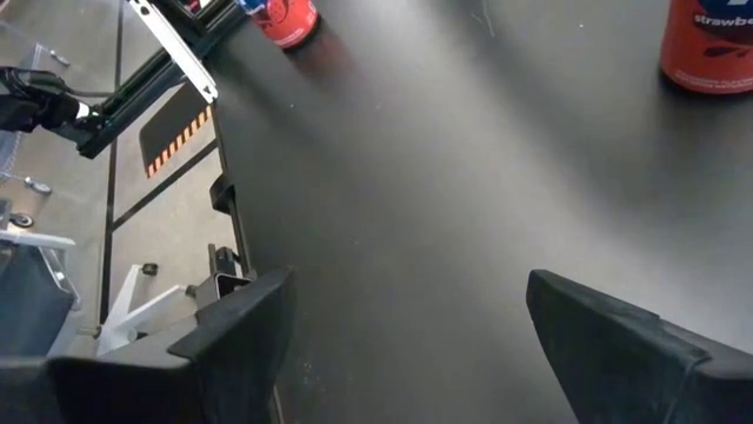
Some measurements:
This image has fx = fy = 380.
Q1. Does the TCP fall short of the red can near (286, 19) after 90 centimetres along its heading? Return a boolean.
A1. false

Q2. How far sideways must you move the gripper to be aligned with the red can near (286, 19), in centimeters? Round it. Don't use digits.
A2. left by twelve centimetres

